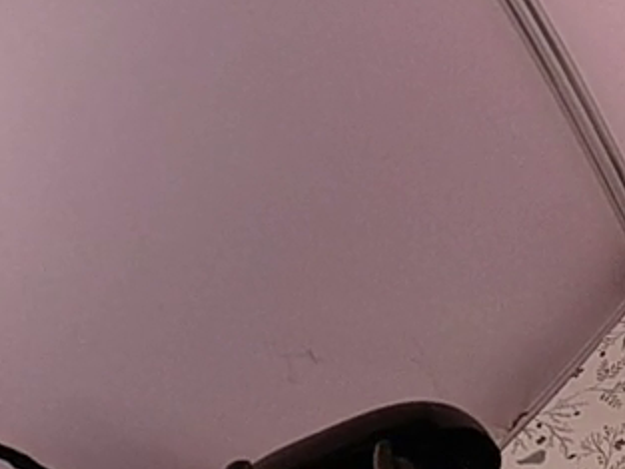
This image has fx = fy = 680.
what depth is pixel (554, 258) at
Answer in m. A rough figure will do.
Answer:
0.80 m
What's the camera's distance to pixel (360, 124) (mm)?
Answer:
702 mm
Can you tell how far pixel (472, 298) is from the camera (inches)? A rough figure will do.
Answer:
30 in
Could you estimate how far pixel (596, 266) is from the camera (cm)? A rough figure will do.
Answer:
83 cm
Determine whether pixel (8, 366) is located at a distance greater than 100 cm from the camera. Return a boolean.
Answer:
false
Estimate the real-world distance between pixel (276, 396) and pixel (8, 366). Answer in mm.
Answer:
265 mm
